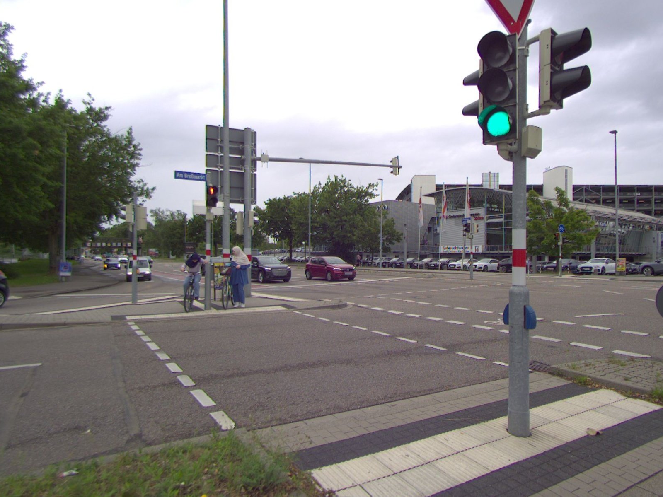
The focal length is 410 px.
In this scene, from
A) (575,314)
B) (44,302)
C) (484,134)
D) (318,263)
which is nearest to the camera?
(484,134)

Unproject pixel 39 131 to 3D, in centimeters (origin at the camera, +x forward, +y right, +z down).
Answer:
(2090, -1456, -561)

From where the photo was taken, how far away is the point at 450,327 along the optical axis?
8.11 m

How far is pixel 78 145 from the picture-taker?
2977cm

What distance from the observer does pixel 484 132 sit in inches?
126

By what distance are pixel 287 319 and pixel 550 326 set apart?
5447 mm

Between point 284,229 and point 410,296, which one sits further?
point 284,229

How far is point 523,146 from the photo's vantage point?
324 centimetres

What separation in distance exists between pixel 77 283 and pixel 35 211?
39.9 feet

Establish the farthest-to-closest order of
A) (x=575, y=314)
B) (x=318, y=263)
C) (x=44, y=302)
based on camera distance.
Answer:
1. (x=318, y=263)
2. (x=44, y=302)
3. (x=575, y=314)

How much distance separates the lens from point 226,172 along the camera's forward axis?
15952mm

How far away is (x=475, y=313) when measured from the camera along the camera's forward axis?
970 centimetres

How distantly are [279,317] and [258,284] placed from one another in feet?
38.0

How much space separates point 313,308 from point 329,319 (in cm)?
188

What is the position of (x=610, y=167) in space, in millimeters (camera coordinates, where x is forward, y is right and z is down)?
(29165, 20417, -5650)

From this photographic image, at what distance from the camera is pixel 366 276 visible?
2453 cm

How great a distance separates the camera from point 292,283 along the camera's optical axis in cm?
2024

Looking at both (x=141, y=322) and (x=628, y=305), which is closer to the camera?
(x=141, y=322)

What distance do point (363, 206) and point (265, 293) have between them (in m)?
44.0

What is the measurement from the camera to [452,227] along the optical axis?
209 feet

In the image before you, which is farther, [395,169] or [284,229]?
[284,229]

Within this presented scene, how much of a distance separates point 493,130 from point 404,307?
8.21 metres

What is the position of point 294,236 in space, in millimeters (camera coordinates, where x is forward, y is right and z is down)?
(67103, -6030, -1864)
